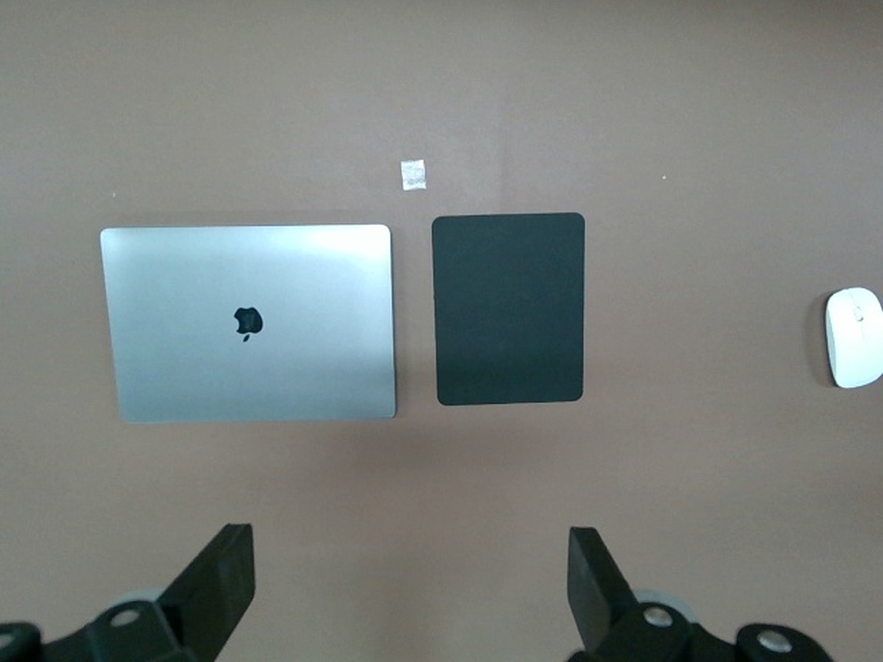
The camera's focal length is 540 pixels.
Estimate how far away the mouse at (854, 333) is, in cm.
61.2
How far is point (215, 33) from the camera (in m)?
0.532
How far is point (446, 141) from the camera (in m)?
0.553
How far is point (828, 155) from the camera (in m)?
0.562
